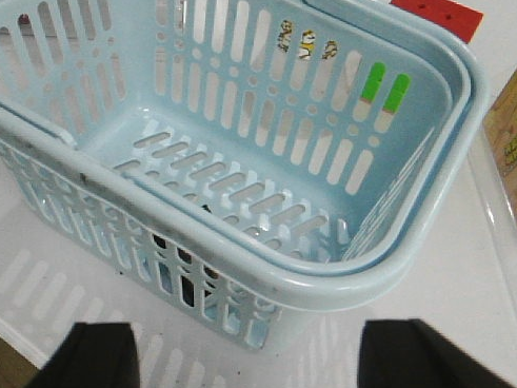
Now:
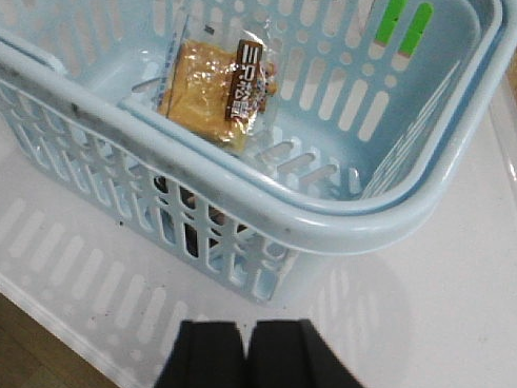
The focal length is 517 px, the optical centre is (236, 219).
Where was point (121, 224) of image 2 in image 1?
[121, 273]
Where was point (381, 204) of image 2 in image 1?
[363, 264]
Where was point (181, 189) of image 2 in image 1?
[179, 248]
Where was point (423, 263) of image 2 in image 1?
[409, 311]
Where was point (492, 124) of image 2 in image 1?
[472, 178]
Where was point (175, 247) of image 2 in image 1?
[172, 296]
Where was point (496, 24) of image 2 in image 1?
[466, 95]
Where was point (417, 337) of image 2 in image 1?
hidden
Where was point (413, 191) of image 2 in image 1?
[388, 253]
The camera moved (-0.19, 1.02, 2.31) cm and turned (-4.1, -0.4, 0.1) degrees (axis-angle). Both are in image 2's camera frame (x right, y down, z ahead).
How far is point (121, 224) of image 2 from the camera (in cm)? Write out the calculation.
Match in image 1: (121, 273)
Lens distortion: small
With the camera's turn undone = (121, 273) rotated by (4.1, 0.4, -0.1) degrees = (125, 236)
Shift in y = 236 - 224 = 12 px
Pixels from centre = 236 - 219 = 17 px
Depth = (focal length * move down - pixels from centre * move ahead) / shift = (517 * 1.02 - 17 * 2.31) / 12 = (527.34 - 39.27) / 12 = 488.07 / 12 = 40.7 cm
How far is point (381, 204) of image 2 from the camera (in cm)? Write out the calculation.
Match in image 1: (363, 264)
Lens distortion: small
With the camera's turn undone = (363, 264) rotated by (4.1, 0.4, -0.1) degrees = (366, 227)
Shift in y = 227 - 204 = 23 px
Pixels from centre = 227 - 219 = 8 px
Depth = (focal length * move down - pixels from centre * move ahead) / shift = (517 * 1.02 - 8 * 2.31) / 23 = (527.34 - 18.48) / 23 = 508.86 / 23 = 22.1 cm
